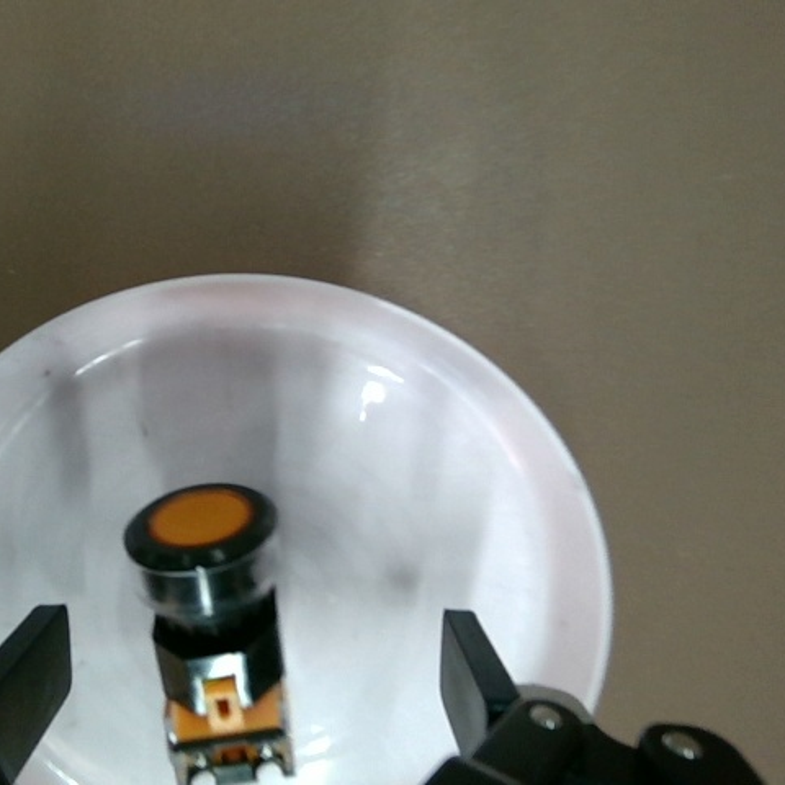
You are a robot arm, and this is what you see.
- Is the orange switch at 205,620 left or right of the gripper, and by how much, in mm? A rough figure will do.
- left by 11 millimeters
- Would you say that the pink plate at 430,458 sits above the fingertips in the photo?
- yes
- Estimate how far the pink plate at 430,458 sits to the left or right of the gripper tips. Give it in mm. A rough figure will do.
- right by 44 millimeters
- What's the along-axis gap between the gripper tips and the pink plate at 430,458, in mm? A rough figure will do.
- about 5 millimeters
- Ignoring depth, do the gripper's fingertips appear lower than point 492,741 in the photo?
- no
